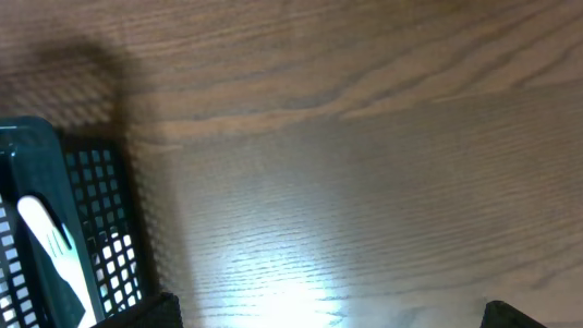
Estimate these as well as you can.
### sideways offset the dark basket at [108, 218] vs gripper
Looks like 175 millimeters left.

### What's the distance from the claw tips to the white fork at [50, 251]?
Something like 330 millimeters.

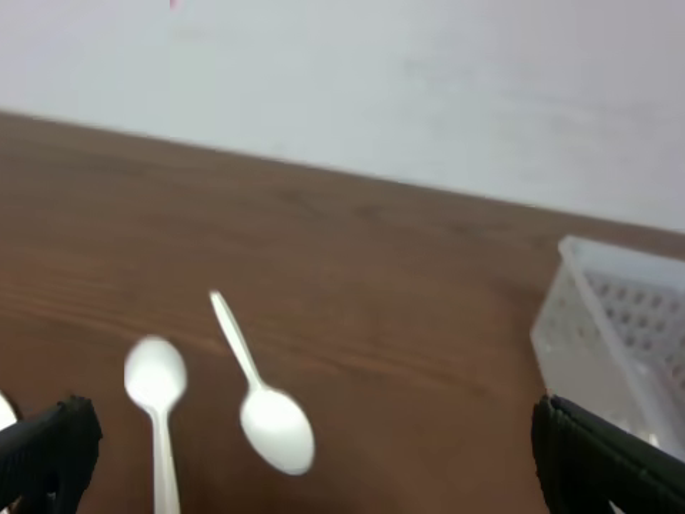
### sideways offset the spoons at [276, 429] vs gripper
Looks like 19 millimeters left.

